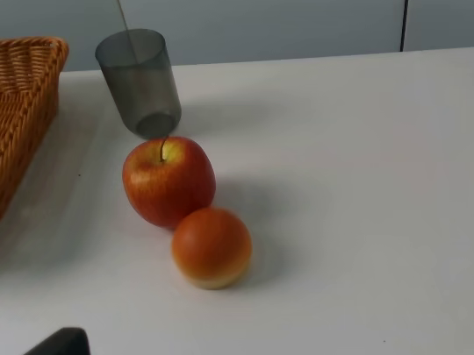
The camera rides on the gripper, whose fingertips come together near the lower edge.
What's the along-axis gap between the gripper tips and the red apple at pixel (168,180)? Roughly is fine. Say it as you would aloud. thirty-one centimetres
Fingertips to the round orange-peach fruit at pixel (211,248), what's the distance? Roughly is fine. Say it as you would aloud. twenty-nine centimetres
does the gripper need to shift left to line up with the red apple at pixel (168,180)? yes
